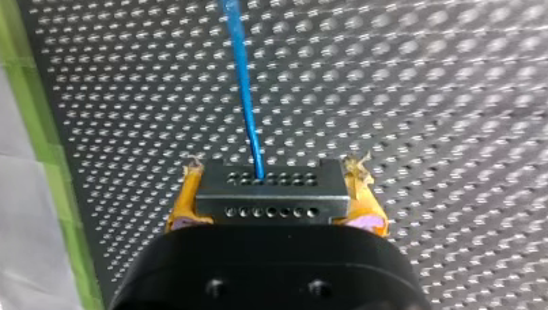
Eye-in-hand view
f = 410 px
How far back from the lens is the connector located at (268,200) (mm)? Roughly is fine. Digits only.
108
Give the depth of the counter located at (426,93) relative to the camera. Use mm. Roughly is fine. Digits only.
341
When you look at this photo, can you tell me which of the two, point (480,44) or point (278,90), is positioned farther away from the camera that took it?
point (278,90)
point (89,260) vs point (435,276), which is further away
point (89,260)
